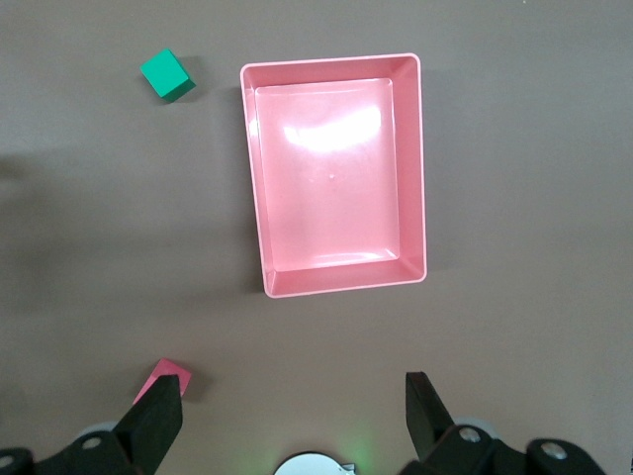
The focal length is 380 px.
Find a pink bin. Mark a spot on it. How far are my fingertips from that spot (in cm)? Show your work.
Where the fingertips would meet: pixel (293, 378), depth ≈ 16.4 cm
Pink bin: pixel (415, 169), depth ≈ 56.2 cm
Forward = object depth - fingertip depth = 56.2 - 16.4 = 39.8 cm
Right of the fingertips ≈ 15.4 cm
Down from the fingertips ≈ -16.2 cm
Distance = √(forward² + right² + down²) = √(39.8² + 15.4² + (-16.2)²) = 45.6 cm
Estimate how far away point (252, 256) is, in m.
0.643
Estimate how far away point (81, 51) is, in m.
0.561
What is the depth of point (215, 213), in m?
0.624
